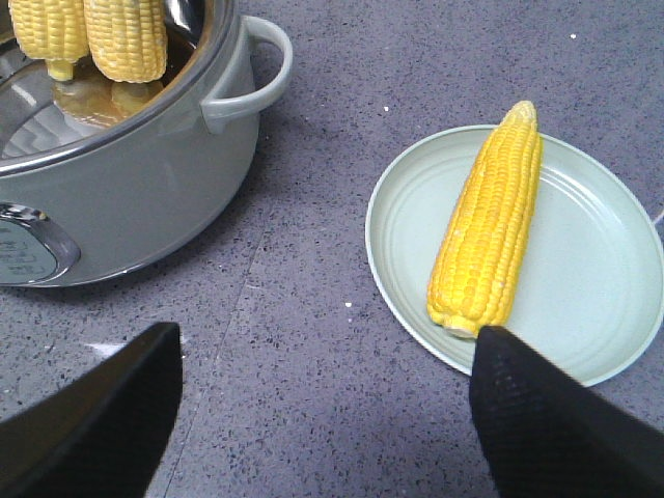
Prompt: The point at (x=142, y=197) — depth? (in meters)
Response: Approx. 0.277 meters.

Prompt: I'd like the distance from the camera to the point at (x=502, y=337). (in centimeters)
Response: Approx. 11.0 centimeters.

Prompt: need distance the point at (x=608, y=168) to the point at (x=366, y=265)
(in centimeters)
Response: Approx. 21.5 centimeters.

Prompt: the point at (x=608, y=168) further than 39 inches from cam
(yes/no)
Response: No.

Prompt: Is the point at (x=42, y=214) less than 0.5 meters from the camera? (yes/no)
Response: Yes.

